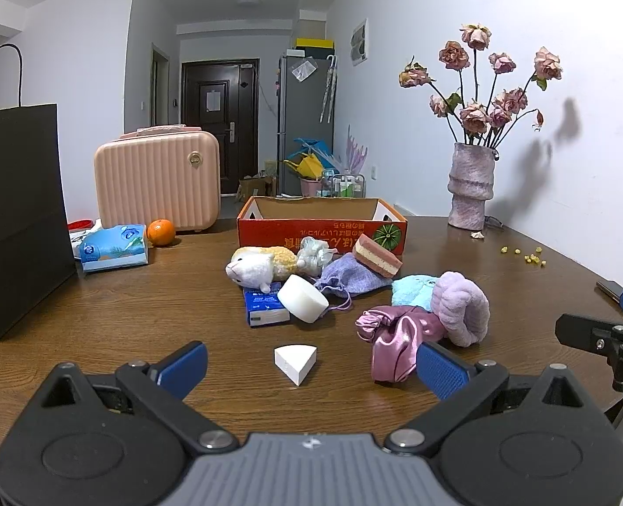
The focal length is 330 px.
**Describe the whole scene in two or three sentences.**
A dark brown wooden table holds a pile of small items, including drawstring pouches, a white plush toy and white sponge-like pieces, in front of a red-and-brown cardboard box. A ribbed pink case, an orange fruit and a vase of dried-looking pink flowers are also on the table, with a dark door and a grey fridge in the background. Black gripper jaws with blue pads reach in from the bottom of the frame.

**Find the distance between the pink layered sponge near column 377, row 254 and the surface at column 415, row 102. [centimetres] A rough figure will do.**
137cm

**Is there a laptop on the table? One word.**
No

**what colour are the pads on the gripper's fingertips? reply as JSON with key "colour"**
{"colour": "blue"}

